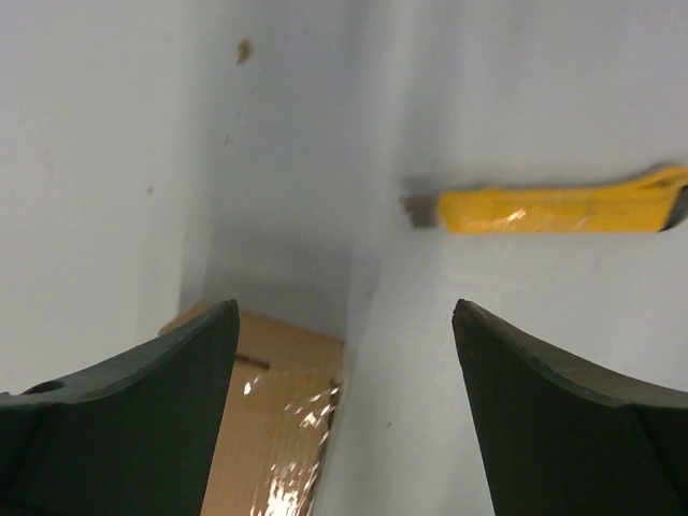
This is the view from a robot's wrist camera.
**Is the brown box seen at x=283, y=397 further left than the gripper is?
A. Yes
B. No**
A. Yes

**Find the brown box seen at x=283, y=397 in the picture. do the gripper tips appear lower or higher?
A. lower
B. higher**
B. higher

